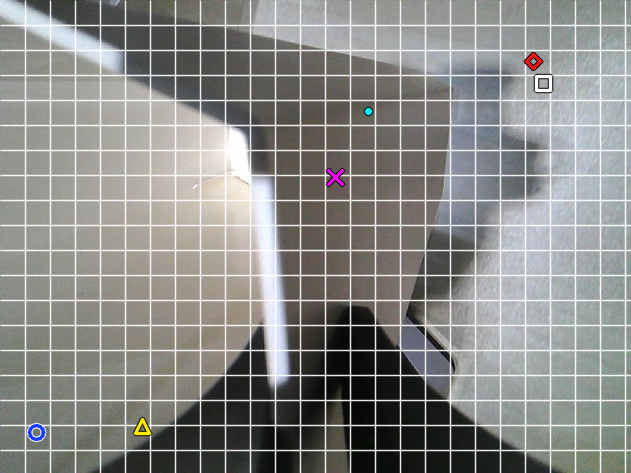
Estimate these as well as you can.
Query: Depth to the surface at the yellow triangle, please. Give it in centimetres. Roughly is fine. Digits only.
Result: 26
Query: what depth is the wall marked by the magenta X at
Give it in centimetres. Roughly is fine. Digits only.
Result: 10
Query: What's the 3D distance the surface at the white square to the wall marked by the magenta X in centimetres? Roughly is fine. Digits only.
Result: 64
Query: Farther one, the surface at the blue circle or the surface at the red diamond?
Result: surface at the red diamond
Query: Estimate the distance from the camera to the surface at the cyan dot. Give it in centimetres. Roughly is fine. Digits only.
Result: 11
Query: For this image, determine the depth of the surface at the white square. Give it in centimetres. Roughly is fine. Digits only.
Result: 64
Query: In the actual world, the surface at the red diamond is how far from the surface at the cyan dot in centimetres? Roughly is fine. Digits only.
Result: 63
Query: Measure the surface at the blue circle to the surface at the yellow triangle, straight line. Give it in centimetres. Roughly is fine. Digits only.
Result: 5
